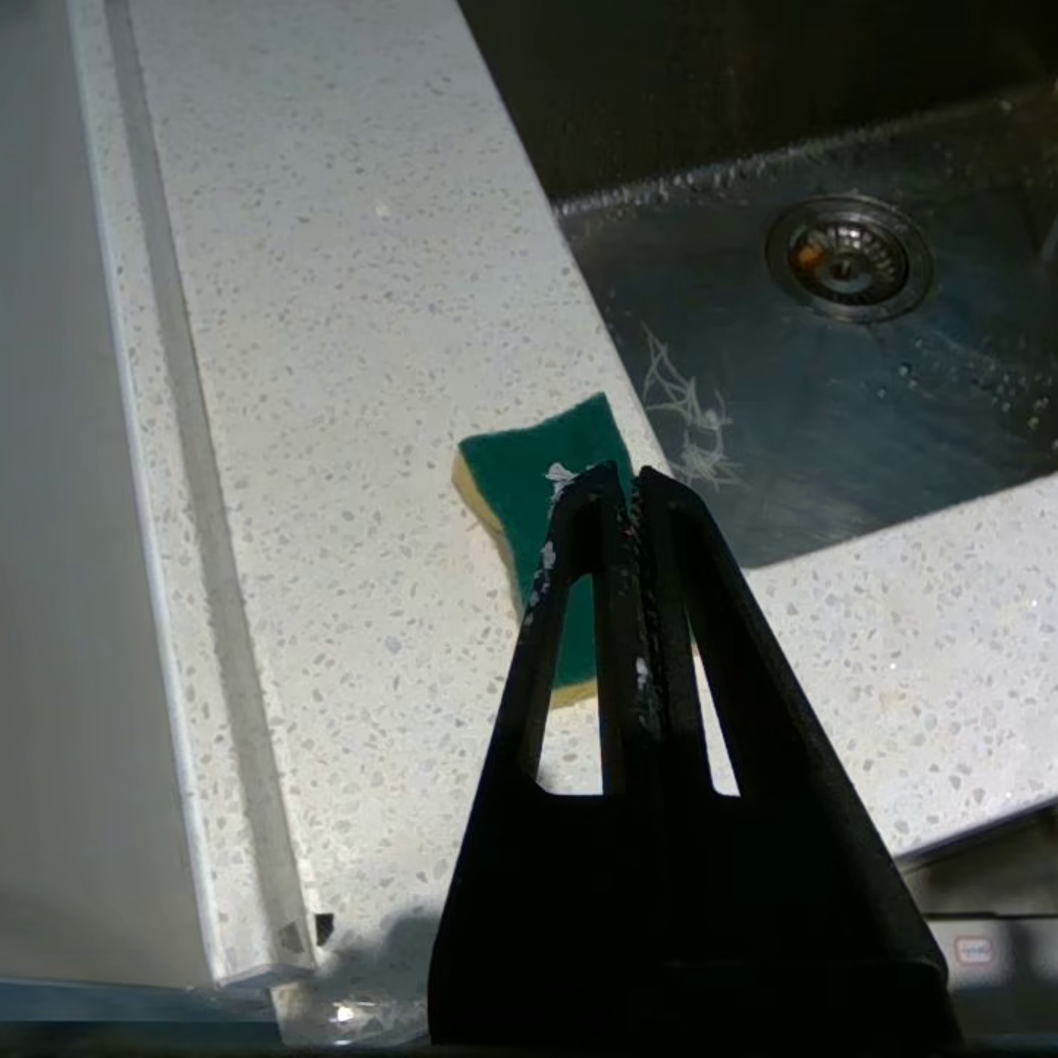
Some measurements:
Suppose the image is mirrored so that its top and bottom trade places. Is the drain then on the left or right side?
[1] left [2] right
[2]
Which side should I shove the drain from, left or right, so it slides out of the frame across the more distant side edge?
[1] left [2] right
[2]
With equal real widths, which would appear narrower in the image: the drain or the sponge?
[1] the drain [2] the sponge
[1]
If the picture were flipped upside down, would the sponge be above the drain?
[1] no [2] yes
[2]
